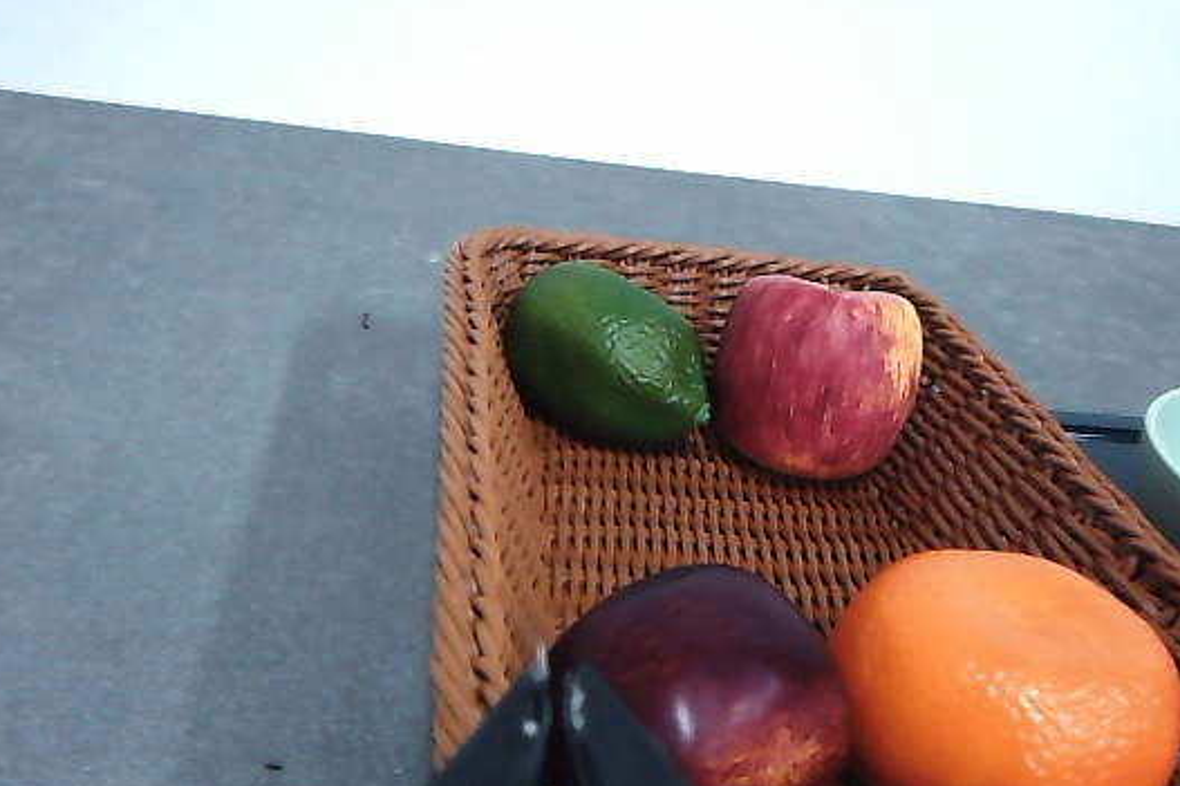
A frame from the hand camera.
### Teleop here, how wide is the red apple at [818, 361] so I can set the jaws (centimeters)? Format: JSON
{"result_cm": 6.7}

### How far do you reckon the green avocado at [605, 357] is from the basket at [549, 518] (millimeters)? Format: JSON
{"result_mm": 59}

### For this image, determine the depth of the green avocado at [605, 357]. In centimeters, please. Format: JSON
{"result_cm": 35.0}

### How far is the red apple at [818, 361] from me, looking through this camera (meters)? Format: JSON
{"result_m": 0.337}

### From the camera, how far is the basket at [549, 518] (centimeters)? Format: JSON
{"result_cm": 33.7}

